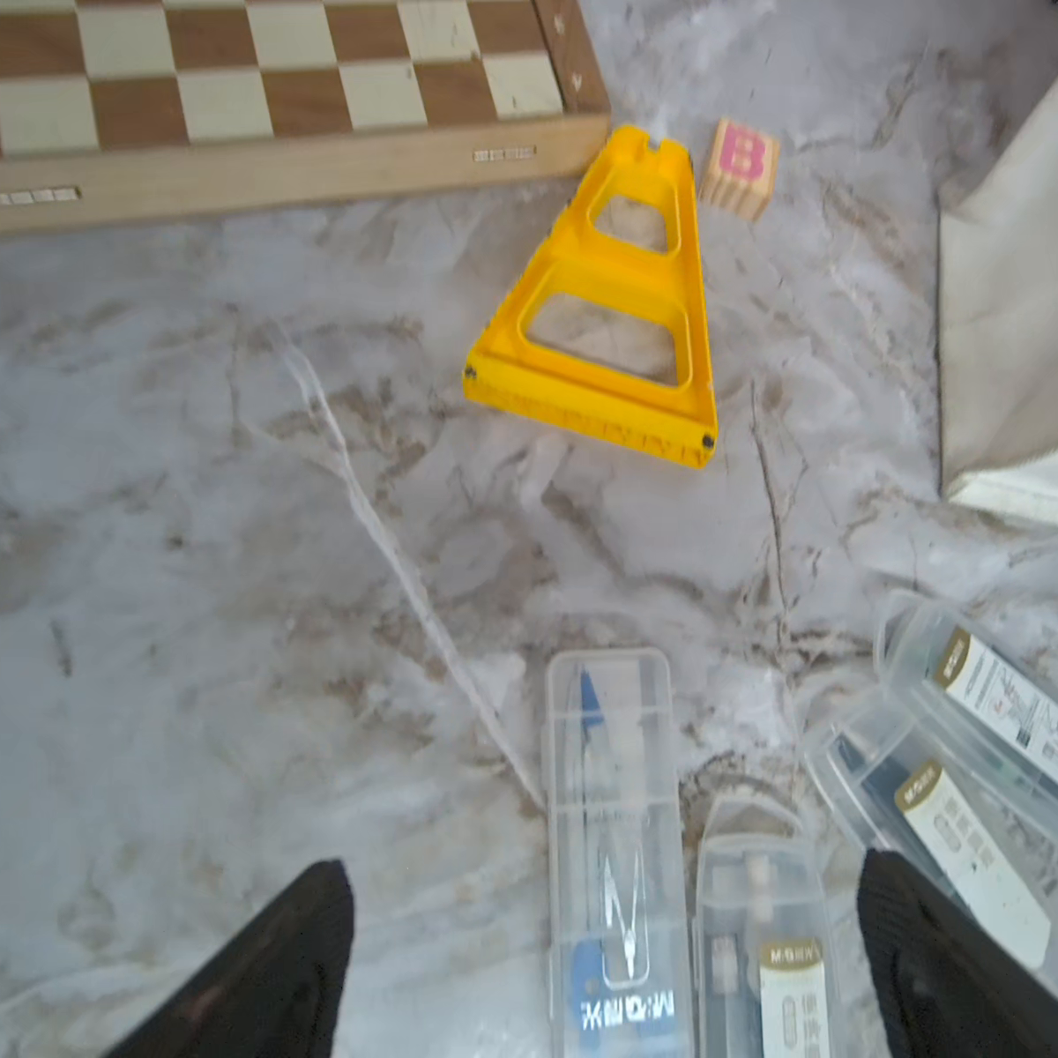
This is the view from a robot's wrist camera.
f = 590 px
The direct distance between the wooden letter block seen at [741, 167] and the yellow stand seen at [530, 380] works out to 14.1 centimeters.
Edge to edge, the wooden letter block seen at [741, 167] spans 3.0 centimeters.
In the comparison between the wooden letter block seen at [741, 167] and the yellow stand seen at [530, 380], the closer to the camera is the yellow stand.
